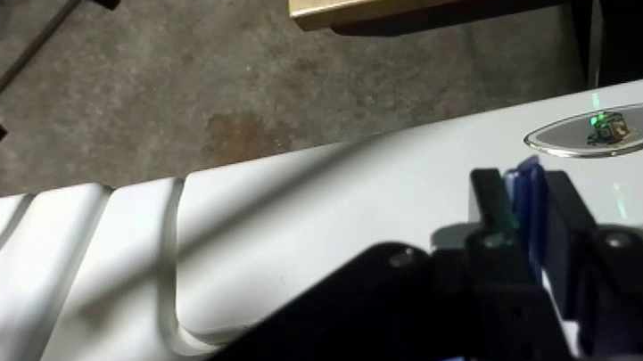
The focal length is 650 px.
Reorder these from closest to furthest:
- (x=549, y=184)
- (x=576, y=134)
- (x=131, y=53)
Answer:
(x=549, y=184) < (x=576, y=134) < (x=131, y=53)

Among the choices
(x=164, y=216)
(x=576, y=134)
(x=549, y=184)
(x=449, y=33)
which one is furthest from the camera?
(x=449, y=33)

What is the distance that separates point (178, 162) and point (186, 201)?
116.3 cm

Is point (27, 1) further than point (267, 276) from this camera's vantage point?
Yes

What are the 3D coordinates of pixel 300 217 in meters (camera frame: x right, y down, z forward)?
(-0.012, 0.023, 0.413)

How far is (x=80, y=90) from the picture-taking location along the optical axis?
1.794m

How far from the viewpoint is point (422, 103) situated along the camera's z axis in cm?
136.9

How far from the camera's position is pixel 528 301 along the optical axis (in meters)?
0.100

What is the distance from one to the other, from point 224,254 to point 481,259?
0.310 meters

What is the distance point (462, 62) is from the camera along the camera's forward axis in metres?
1.350

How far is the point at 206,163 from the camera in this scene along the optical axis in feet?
5.135

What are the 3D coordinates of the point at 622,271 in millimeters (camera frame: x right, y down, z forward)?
(54, 17, 113)

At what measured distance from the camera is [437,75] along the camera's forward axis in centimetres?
136.8

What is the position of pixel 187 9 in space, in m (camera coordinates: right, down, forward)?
(-0.339, -0.441, 1.711)

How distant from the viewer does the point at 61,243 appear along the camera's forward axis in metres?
0.480

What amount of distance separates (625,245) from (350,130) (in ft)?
4.295

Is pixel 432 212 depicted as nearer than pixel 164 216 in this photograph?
Yes

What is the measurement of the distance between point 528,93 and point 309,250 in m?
1.007

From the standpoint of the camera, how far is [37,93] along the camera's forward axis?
1852mm

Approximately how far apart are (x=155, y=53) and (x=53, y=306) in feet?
4.482

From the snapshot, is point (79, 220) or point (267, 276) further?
point (79, 220)

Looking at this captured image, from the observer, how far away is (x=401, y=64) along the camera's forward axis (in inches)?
55.64

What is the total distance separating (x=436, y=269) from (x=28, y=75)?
1.956 meters
